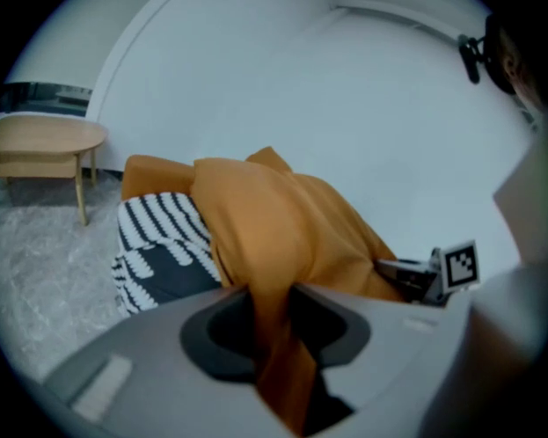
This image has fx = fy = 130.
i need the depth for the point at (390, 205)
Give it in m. 0.50
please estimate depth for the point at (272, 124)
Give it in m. 0.75
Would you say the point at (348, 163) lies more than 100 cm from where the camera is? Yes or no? no
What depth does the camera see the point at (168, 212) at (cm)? 45
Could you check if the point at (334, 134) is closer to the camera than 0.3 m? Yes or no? no
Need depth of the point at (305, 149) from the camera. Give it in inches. 27
